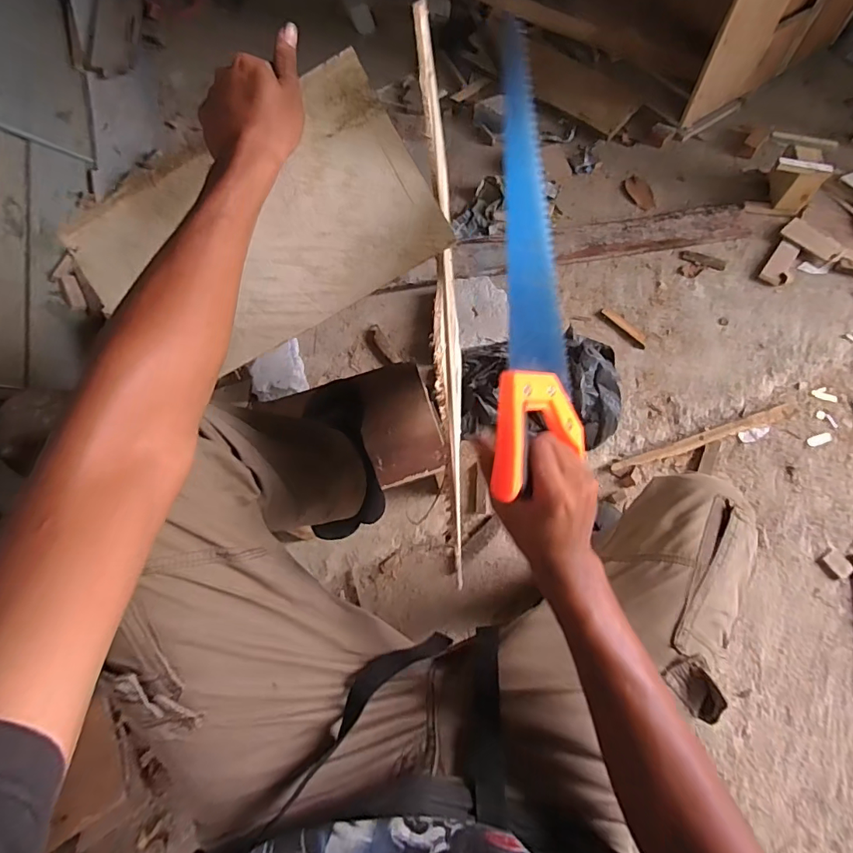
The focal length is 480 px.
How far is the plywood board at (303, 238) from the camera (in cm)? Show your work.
Edges: (101, 313), (401, 138)
Actual size ≈ 33.1 cm
Size in pixels = √((401 − 101)² + (313 − 138)²) = 347 px
Distance from the camera = focal length × actual size / size in pixels = 480 × 33.1 / 347 = 45.8 cm
